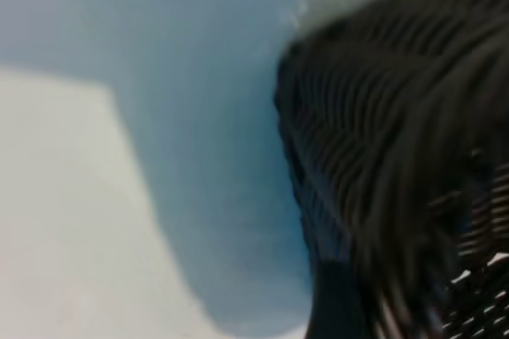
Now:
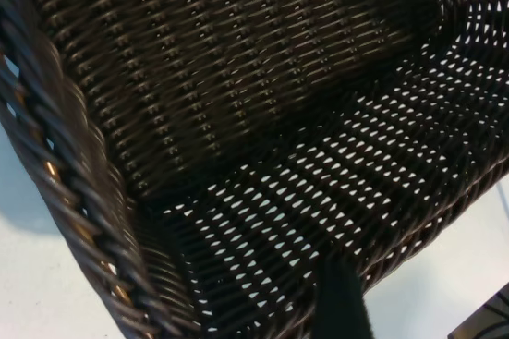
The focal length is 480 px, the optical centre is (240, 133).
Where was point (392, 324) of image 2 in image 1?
out of view
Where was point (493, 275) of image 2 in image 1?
out of view
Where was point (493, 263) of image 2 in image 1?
out of view
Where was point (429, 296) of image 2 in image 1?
out of view
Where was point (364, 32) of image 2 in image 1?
out of view
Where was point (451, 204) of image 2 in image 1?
out of view
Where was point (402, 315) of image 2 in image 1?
out of view
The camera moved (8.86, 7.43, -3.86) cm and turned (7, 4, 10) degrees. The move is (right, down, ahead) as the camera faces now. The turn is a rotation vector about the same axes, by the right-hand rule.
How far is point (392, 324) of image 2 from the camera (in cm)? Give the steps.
In image 1: out of view, so can't triangulate
Depth by eye ≈ 38.6 cm
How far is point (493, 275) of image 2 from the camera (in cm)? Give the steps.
In image 1: out of view, so can't triangulate
Depth by eye ≈ 46.0 cm
